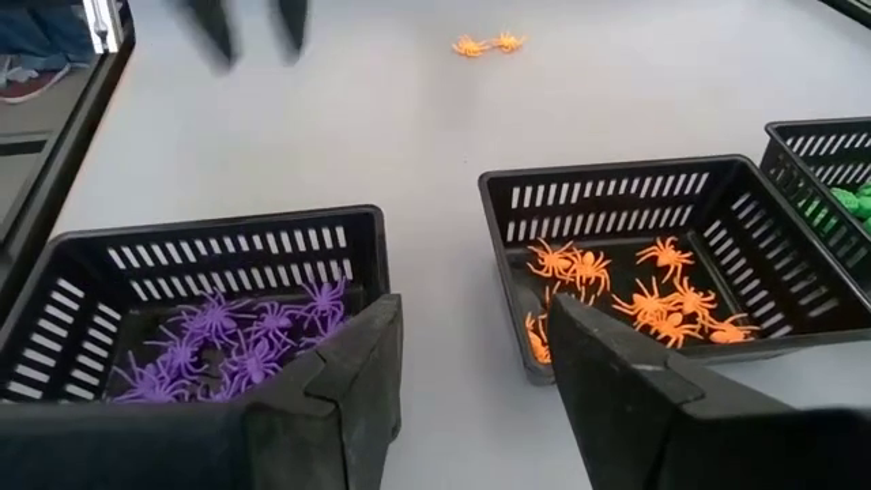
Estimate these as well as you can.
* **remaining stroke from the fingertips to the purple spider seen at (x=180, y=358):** 90 mm
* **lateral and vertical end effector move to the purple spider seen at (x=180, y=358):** left by 138 mm; down by 75 mm
